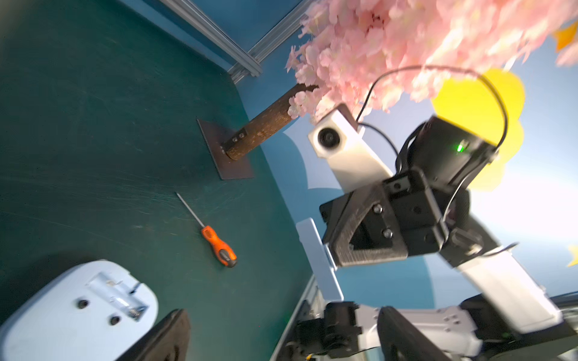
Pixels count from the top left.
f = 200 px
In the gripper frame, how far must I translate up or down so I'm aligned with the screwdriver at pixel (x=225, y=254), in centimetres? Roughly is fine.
15 centimeters down

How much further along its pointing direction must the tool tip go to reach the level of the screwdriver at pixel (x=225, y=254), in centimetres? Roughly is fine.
20 centimeters

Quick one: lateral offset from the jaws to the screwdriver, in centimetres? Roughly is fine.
10 centimeters to the left

